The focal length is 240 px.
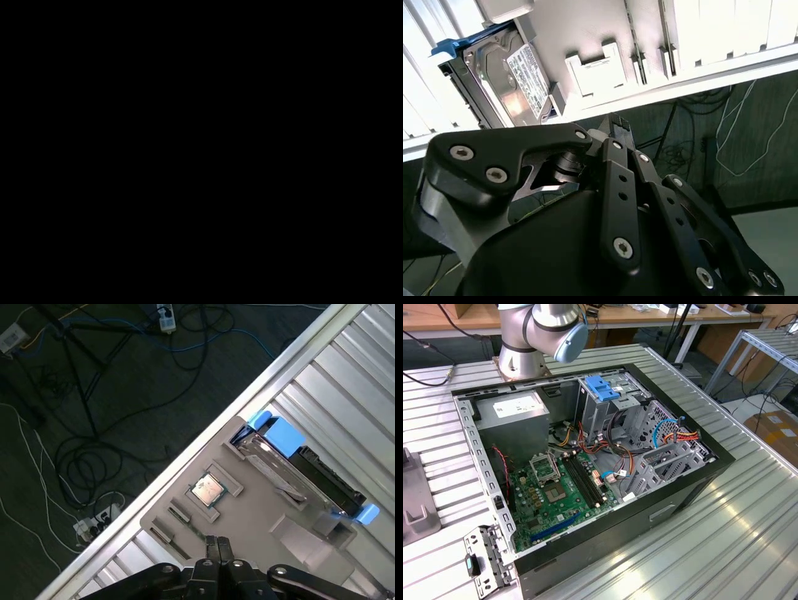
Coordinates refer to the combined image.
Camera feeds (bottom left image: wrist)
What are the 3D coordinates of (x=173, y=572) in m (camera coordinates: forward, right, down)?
(0.108, -0.011, 0.052)

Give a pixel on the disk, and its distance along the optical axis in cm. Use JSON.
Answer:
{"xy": [295, 466], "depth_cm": 18.8}

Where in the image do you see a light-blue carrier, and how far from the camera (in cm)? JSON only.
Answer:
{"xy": [280, 435], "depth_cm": 18.5}

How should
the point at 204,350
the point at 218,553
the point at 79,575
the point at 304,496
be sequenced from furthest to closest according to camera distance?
the point at 204,350 > the point at 79,575 > the point at 304,496 > the point at 218,553

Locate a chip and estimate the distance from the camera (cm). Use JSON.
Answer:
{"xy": [207, 488], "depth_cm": 32.4}

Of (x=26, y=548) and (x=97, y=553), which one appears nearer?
(x=97, y=553)

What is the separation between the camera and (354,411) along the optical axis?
0.337m

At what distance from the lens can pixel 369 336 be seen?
0.339 meters

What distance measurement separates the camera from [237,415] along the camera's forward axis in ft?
1.132

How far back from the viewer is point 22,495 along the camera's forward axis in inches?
46.94

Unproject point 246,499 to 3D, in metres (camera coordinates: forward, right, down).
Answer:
(0.332, 0.067, 0.061)

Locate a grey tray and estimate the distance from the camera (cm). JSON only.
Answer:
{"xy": [259, 510], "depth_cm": 33.1}

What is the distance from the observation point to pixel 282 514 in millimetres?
330

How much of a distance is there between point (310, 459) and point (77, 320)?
1.356 m

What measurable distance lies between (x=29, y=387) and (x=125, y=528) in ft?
3.892

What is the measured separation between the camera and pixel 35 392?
118.2cm

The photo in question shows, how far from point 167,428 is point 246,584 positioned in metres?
1.085

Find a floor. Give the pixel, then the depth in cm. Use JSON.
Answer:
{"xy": [123, 434], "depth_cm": 116.2}

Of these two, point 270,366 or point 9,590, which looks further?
point 9,590

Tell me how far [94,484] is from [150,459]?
29.9 cm

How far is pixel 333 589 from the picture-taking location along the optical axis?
9.6cm

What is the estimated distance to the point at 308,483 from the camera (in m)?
0.190

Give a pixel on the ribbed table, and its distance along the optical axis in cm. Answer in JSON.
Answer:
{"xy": [352, 378], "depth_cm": 33.8}
